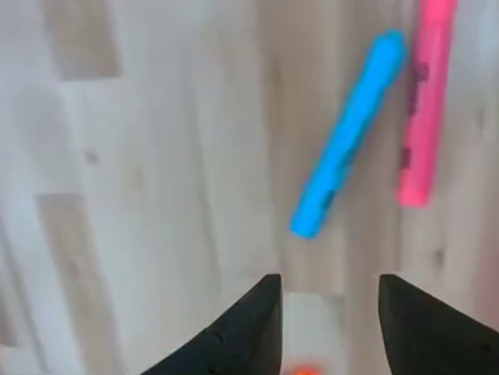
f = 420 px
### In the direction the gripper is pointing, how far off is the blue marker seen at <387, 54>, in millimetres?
125 millimetres

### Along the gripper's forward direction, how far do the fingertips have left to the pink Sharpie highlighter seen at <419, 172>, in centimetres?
12.1 centimetres

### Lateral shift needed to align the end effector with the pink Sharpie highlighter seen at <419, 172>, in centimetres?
right: 5.8 centimetres

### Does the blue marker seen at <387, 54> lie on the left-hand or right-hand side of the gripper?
right

